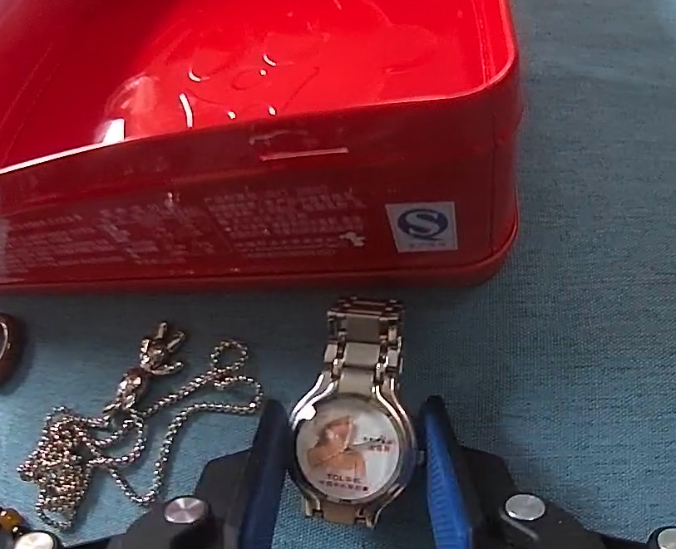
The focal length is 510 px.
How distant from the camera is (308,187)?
0.106m

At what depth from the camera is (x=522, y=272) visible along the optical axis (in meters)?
0.137

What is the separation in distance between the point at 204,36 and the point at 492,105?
0.202m

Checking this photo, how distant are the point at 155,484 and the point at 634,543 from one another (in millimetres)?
123

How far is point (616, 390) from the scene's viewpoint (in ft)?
0.380

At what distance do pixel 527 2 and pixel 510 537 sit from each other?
0.211 meters

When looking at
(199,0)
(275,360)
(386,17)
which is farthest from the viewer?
(199,0)

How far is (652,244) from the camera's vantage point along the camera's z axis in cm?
13.1

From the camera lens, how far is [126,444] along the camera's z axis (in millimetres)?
141

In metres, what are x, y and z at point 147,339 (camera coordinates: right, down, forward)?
(-0.061, 0.020, 0.155)

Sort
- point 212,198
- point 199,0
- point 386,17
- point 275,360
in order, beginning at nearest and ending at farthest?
point 212,198
point 275,360
point 386,17
point 199,0

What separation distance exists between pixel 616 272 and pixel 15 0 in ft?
1.075

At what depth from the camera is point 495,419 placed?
0.121 m

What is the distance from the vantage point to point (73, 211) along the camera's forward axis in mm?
121

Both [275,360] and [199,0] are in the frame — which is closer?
[275,360]

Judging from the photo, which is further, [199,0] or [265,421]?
[199,0]

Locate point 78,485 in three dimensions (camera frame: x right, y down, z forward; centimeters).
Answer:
(-8.2, 6.6, 13.7)

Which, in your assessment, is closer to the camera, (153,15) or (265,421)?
(265,421)

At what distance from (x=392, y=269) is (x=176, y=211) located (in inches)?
2.23

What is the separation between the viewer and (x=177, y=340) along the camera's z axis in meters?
0.152

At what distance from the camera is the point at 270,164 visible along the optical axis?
0.330ft

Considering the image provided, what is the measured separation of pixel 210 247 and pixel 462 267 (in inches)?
2.59

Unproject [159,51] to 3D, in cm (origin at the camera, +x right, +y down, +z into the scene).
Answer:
(-9.4, -11.7, 24.0)
